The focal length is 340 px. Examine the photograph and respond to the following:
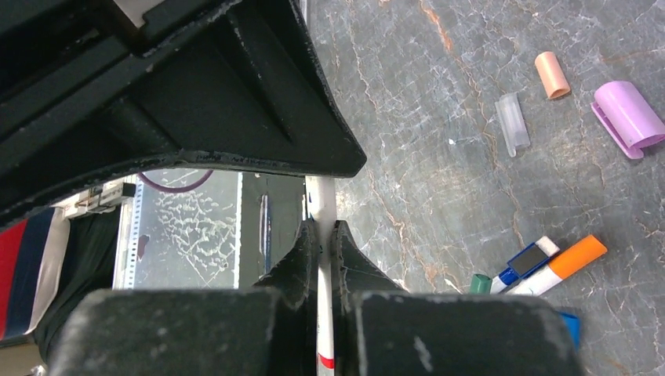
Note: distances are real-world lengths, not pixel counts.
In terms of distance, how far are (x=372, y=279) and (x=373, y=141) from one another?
0.826 feet

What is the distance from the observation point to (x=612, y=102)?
191 mm

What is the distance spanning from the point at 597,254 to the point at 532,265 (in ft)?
0.115

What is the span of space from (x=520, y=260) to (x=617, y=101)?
10.7 centimetres

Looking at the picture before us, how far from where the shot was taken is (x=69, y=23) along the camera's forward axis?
0.071 metres

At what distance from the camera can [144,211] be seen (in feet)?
2.159

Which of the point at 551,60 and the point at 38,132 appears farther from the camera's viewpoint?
the point at 551,60

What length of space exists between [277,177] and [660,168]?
329 millimetres

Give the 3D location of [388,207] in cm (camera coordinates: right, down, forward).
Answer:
(5.1, 1.6, 30.2)

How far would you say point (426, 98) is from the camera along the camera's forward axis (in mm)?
293

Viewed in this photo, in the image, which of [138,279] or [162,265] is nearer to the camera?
[162,265]

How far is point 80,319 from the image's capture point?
0.108 feet

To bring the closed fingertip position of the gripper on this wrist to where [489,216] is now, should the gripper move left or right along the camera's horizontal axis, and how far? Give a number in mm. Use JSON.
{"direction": "right", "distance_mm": 117}

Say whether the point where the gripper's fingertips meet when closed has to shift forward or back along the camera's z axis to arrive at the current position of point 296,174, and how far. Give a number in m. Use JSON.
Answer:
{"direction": "back", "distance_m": 0.023}

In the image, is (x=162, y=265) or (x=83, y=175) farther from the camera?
(x=162, y=265)

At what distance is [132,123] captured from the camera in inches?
3.15

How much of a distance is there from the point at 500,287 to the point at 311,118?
0.607 ft

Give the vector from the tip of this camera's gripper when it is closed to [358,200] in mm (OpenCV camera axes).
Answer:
(28, -5, 176)

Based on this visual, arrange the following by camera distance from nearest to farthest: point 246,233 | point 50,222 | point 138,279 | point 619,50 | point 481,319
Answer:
point 481,319
point 619,50
point 246,233
point 138,279
point 50,222

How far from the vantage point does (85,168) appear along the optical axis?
0.076m

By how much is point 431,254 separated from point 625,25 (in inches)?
7.68

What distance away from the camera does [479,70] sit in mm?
266

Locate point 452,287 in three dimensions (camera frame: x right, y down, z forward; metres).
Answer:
(0.092, 0.075, 0.255)

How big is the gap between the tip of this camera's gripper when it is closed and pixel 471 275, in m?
0.152

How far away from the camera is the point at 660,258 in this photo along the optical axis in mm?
184

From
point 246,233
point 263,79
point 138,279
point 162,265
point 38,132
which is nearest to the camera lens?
point 38,132

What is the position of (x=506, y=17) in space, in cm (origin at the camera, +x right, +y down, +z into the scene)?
(13.5, -13.1, 25.7)
